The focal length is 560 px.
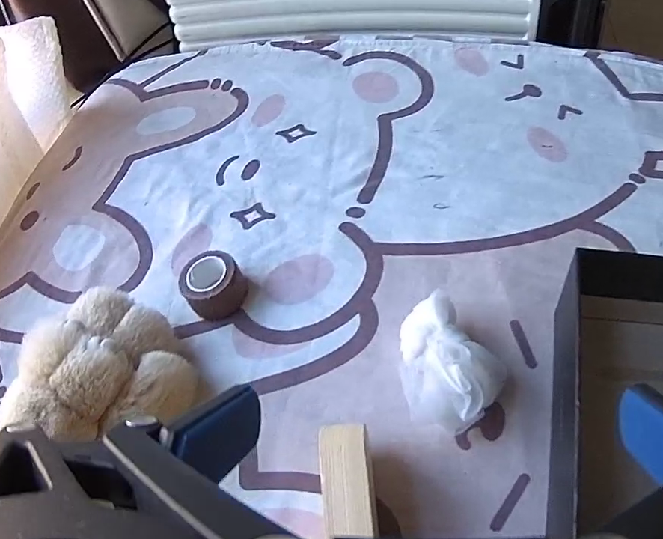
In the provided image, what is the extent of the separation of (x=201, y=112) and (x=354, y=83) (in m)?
0.16

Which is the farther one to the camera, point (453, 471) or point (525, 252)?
point (525, 252)

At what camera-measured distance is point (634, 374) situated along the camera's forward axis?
0.33 m

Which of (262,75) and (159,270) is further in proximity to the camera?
(262,75)

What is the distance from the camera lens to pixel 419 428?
31.0 cm

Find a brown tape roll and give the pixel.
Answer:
(213, 285)

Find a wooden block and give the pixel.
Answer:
(347, 480)

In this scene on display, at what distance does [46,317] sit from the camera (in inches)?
13.52

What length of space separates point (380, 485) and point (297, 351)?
0.10m

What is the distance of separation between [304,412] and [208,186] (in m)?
0.21

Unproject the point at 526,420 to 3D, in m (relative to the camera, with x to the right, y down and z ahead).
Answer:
(0.116, 0.092, 0.315)

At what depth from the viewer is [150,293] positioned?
1.194 feet

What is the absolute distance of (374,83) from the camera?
1.794 ft

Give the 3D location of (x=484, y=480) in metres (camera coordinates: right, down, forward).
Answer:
(0.082, 0.119, 0.289)

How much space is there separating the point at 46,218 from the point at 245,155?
17.8 cm

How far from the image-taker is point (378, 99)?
1.746 feet

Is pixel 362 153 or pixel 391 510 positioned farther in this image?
pixel 362 153

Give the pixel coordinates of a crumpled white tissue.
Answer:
(452, 370)

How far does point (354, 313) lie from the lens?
1.192ft

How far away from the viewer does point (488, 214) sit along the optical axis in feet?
1.43
